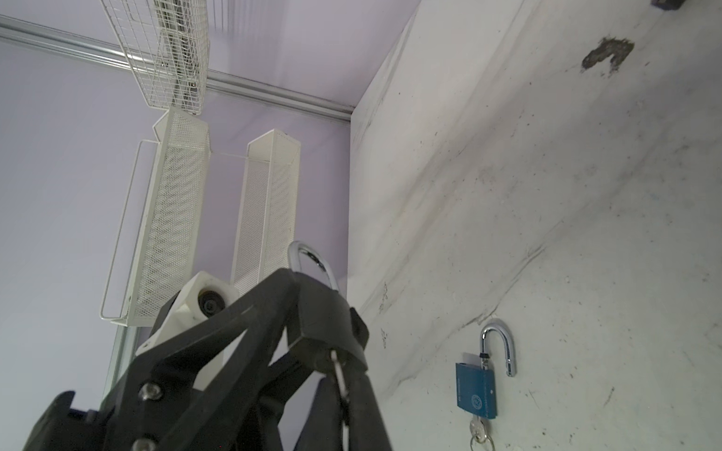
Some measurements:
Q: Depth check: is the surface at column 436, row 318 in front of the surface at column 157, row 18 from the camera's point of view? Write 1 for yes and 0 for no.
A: 1
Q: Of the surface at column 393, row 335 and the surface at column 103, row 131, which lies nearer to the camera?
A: The surface at column 393, row 335
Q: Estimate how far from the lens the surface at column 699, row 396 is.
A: 167 millimeters
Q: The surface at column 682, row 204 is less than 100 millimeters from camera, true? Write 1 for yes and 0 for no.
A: 0
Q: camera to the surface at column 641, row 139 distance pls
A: 198 millimeters
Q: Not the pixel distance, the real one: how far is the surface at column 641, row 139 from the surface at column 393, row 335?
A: 346 millimeters
